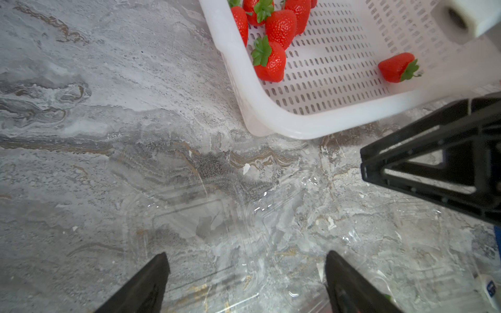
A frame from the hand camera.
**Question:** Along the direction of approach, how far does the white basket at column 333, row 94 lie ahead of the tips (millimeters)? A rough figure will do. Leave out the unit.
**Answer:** 199

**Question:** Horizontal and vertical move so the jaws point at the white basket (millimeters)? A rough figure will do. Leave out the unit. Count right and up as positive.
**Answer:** [123, 54]

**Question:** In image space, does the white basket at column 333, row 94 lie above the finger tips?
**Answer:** yes

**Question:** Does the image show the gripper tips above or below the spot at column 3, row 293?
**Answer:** above

